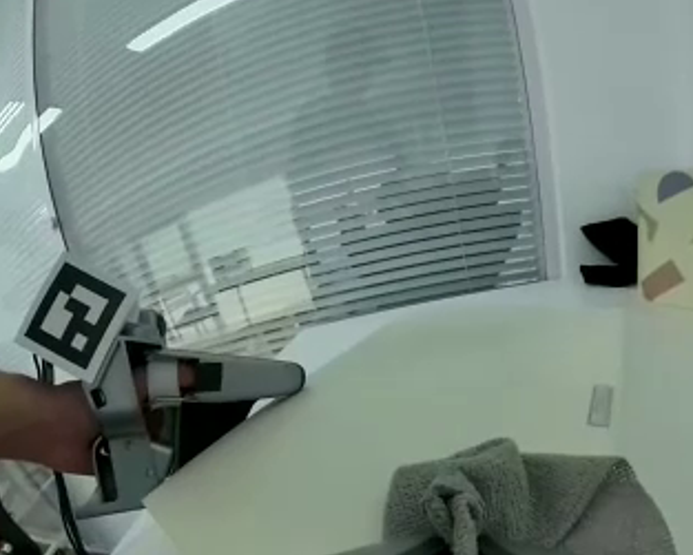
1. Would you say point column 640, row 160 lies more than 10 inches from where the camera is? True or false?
True.
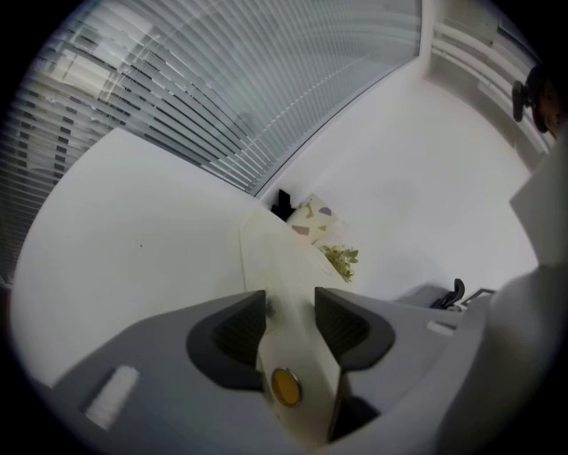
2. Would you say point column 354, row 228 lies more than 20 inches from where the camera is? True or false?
True.
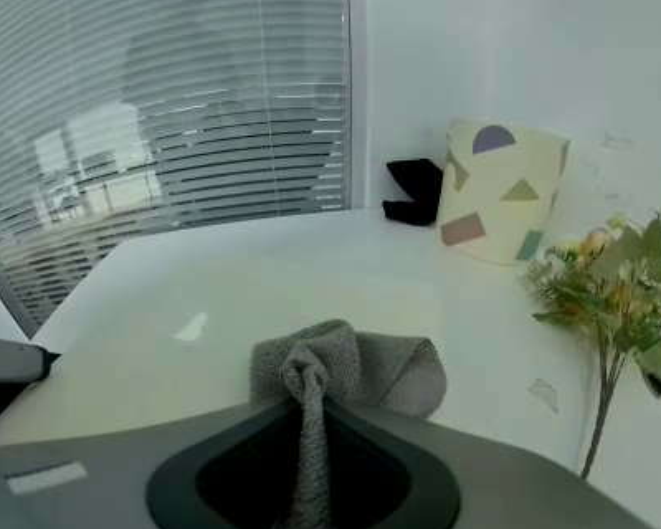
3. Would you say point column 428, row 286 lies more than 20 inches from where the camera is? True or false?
False.
